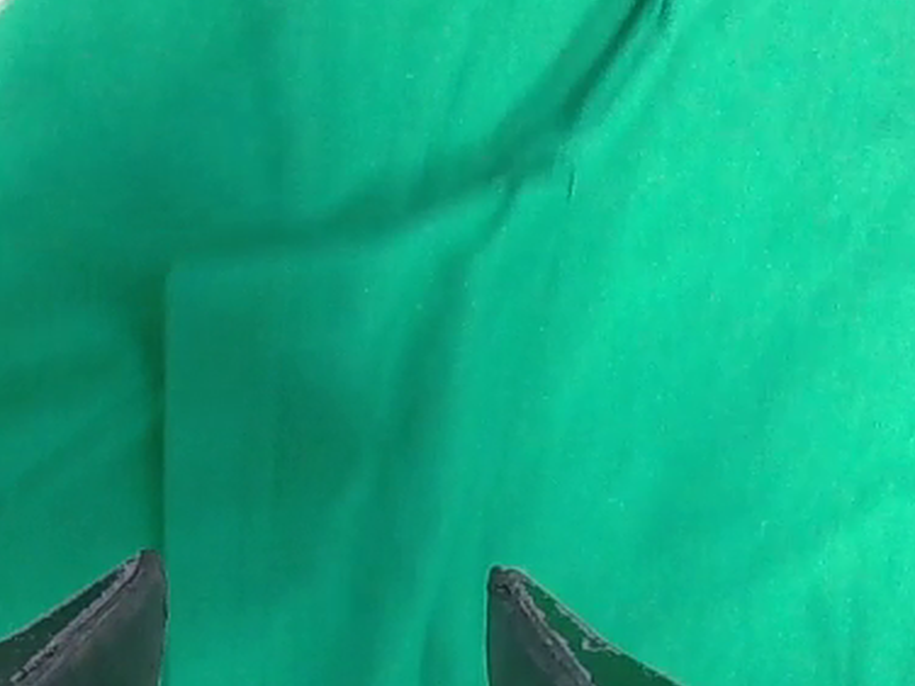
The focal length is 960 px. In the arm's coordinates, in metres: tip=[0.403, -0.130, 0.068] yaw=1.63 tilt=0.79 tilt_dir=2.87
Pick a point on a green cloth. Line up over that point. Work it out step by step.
Green cloth: pixel (356, 246)
Where the gripper would land: (256, 522)
Offset right in the image ≈ 0.021 m
Offset up in the image ≈ 0.058 m
Image right, in the arm's axes = (cos(yaw), sin(yaw)) = (cos(1.63), sin(1.63)) = (-0.059, 0.998)
Image up, in the arm's axes = (-sin(yaw), cos(yaw)) = (-0.998, -0.059)
Move = offset right × image right + offset up × image up = 0.021 × (-0.059, 0.998) + 0.058 × (-0.998, -0.059) = (-0.059, 0.018) m
Target = tip + move = (0.403, -0.130) + (-0.059, 0.018) = (0.344, -0.112) m
Distance to move = √((-0.059)² + 0.018²) = 0.062 m
Already lined up (within 0.02 m)? 0.062 ≥ 0.02, so no
